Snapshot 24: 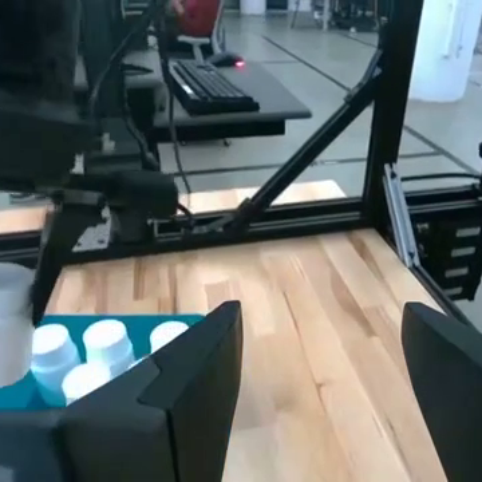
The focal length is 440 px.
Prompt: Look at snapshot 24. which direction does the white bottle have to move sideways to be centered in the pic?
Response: right

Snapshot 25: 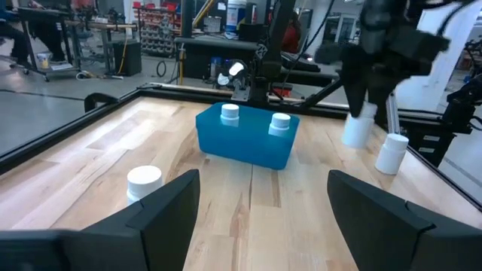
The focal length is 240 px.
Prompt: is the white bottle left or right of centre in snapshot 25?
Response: left

